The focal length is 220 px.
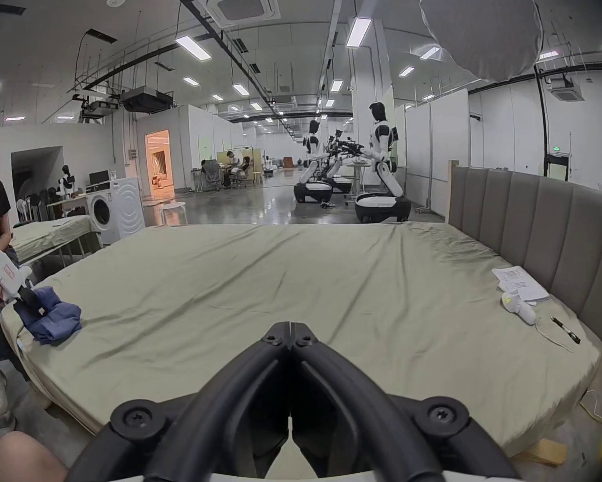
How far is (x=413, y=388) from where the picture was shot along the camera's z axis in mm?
285

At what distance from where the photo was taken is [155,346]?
1.192 ft

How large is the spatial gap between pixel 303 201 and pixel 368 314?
3853mm

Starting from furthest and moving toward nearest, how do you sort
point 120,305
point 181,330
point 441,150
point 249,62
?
1. point 249,62
2. point 441,150
3. point 120,305
4. point 181,330

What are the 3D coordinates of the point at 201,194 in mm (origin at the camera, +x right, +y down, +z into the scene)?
(-3112, -1439, 6353)

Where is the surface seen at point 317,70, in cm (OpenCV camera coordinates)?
(73.6, -632.9, 667.2)

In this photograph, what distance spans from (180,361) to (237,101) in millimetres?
9068

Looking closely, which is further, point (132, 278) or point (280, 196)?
point (280, 196)

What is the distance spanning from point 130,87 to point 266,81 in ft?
17.215

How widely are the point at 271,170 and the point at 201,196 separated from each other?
2702mm

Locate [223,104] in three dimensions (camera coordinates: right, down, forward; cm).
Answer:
(-294.0, -527.1, 712.1)

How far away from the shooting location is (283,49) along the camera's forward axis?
221.30 inches

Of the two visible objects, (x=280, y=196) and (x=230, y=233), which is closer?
(x=230, y=233)

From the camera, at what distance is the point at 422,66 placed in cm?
568.8

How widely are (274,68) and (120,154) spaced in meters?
6.495

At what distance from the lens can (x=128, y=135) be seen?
5660 mm

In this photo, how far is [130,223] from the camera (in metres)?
2.398

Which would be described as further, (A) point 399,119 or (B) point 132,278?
(A) point 399,119

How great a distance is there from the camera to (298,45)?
5.374m

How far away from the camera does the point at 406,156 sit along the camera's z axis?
399.9 cm

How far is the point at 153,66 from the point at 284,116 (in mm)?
5381

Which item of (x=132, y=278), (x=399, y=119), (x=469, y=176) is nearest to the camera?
(x=132, y=278)

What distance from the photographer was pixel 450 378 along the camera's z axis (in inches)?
11.24
